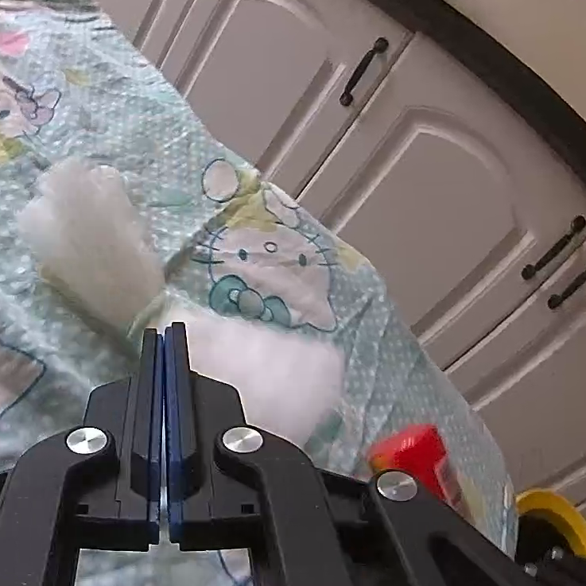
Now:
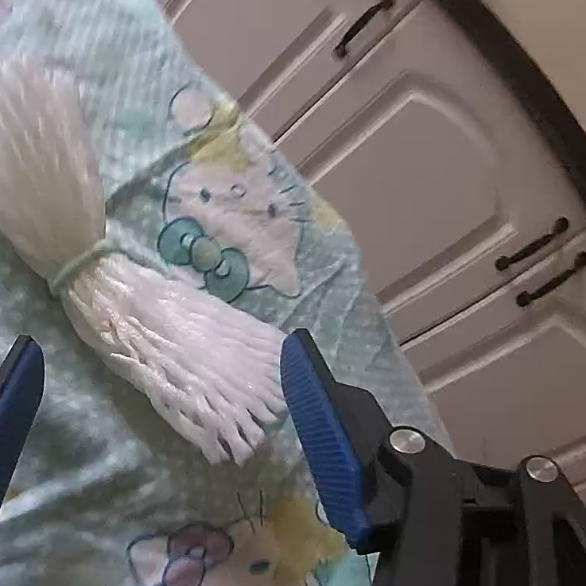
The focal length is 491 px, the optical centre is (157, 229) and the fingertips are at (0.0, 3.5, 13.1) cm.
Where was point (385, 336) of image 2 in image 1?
[418, 354]
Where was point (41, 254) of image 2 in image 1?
[116, 318]
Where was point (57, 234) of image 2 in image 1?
[126, 300]
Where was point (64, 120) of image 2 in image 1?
[117, 207]
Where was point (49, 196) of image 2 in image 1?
[115, 271]
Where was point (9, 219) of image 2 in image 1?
[85, 292]
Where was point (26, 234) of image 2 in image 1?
[101, 302]
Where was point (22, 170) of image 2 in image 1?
[90, 252]
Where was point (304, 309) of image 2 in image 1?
[341, 340]
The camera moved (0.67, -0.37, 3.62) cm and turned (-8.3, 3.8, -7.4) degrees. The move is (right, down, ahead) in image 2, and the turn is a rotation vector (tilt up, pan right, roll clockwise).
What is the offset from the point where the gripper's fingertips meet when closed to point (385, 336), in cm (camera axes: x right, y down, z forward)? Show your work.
Same point in image 1: (418, 354)
Lens distortion: too large to triangulate
Depth by eye ~ 24.7 cm
Right of the camera ~ 12.6 cm
Down from the camera ~ 6.0 cm
From the fingertips = (right, down, depth) - fingertips = (12.6, 6.0, 24.7) - (0.0, 3.5, 13.1) = (12.6, 2.5, 11.6) cm
If I closed now, would that point be between the fingertips? no
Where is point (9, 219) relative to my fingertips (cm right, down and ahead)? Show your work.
Same point in image 1: (85, 292)
Lens distortion: too large to triangulate
Depth by eye ~ 15.0 cm
Right of the camera ~ -4.7 cm
Down from the camera ~ -0.3 cm
From the fingertips = (right, down, depth) - fingertips = (-4.7, -0.3, 15.0) - (0.0, 3.5, 13.1) = (-4.7, -3.8, 1.9) cm
If I closed now, would that point be between the fingertips? no
